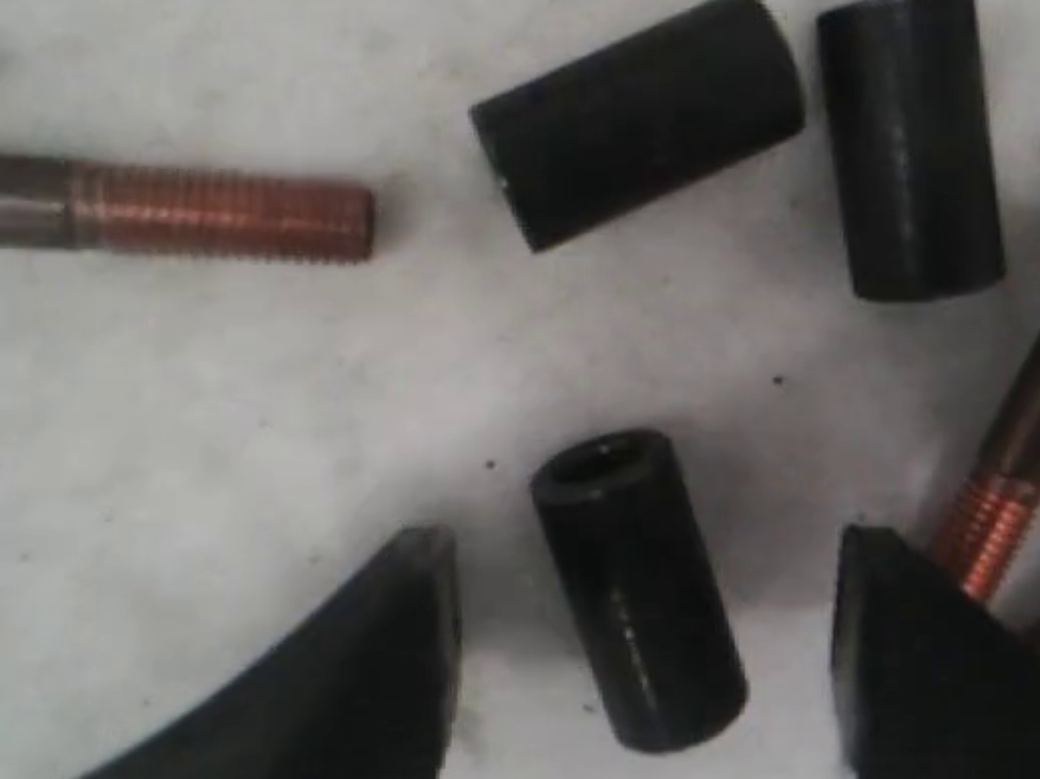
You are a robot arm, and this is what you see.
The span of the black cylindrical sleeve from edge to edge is 2cm.
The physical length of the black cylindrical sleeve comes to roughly 4cm.
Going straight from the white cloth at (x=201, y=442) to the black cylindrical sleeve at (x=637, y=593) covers 5cm.
